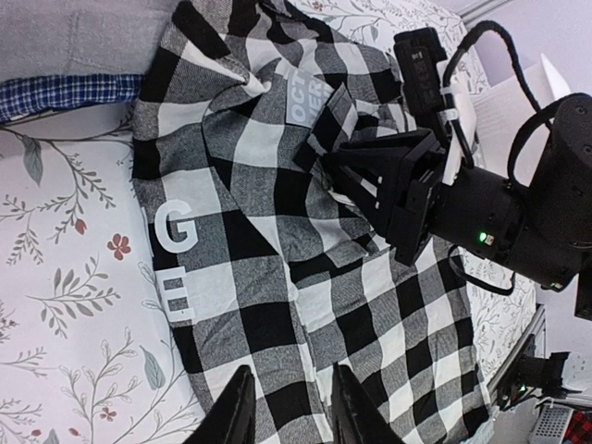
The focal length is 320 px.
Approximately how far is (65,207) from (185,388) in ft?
0.511

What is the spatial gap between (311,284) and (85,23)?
23.7 centimetres

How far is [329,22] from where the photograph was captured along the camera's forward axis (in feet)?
1.057

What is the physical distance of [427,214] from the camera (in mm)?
187

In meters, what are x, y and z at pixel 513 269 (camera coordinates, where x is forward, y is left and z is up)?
(0.166, -0.141, -0.033)

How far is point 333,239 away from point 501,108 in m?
0.352

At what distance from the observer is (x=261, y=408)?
20.8 centimetres

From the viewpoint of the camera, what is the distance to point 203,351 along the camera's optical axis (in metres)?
0.197

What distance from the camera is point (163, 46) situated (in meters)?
0.133

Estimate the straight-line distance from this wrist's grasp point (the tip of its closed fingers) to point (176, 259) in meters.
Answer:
0.132

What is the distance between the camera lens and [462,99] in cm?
16.4

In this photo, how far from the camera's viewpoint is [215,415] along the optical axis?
2.49 inches

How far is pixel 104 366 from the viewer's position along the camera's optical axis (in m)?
0.175

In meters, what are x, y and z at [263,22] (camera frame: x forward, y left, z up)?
(0.200, 0.022, 0.142)

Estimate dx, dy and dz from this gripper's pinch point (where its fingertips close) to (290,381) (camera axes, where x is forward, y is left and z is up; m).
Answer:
(0.131, 0.002, -0.076)

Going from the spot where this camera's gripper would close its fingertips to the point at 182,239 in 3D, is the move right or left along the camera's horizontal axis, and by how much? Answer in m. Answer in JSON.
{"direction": "left", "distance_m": 0.074}

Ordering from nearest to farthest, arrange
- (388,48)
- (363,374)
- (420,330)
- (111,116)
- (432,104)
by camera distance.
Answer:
(432,104) → (111,116) → (363,374) → (420,330) → (388,48)

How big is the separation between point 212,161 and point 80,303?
0.453ft

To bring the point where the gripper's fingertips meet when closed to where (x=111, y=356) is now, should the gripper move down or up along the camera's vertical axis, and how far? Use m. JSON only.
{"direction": "down", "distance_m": 0.044}

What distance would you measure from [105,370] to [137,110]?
174 millimetres

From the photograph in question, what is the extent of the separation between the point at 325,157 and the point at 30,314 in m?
0.249

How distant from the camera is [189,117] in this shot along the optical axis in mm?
198

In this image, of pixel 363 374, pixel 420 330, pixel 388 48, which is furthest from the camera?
pixel 388 48

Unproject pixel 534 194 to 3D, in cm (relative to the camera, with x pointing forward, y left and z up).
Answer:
(13.3, -12.8, 1.2)

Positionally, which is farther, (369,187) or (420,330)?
(420,330)

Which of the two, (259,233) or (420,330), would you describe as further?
(420,330)

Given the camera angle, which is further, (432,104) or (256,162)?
(256,162)
